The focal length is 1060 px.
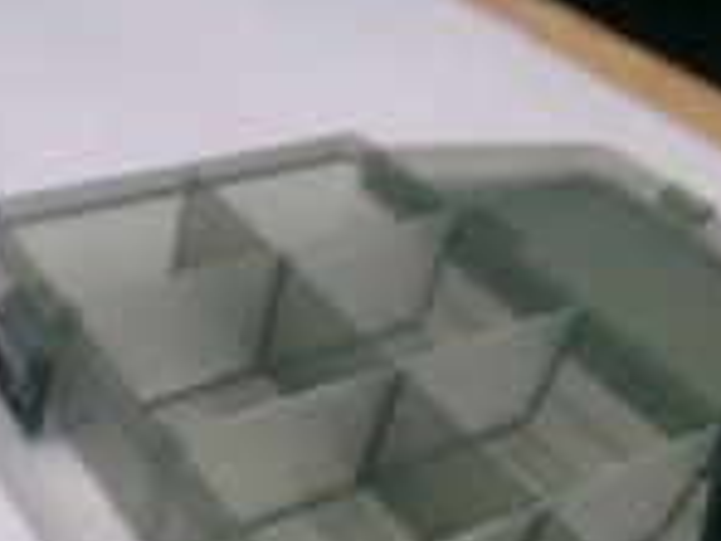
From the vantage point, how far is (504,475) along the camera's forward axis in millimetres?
239

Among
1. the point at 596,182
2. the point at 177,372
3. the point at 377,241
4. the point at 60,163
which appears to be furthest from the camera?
the point at 596,182

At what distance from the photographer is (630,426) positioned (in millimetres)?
300

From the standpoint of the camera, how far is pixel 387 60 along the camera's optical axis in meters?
0.522

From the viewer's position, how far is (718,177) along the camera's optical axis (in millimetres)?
490

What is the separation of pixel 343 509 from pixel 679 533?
87 millimetres

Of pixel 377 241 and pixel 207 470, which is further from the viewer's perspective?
pixel 377 241

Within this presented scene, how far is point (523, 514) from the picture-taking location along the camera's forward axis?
22.6cm

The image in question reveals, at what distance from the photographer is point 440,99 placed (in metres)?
0.497

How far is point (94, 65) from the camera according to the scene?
1.481 feet

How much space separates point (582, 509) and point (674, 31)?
1489mm

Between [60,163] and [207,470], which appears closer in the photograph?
[207,470]

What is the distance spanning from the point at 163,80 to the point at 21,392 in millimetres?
227

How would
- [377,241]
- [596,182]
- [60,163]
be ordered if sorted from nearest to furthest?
[377,241]
[60,163]
[596,182]

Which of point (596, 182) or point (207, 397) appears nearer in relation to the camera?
point (207, 397)

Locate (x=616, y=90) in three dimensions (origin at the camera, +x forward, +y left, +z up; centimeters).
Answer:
(54.6, -11.6, 8.3)

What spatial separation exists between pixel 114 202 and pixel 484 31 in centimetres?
32.6

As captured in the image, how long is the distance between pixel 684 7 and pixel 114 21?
1.273 m

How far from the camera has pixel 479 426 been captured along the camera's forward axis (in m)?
0.302

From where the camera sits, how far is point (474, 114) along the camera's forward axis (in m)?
0.492

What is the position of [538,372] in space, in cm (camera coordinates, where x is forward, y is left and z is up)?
(30.2, -4.7, -2.9)

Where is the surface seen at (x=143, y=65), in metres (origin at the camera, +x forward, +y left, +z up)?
(0.462, 0.095, 0.089)

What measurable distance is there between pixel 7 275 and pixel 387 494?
11.3 centimetres
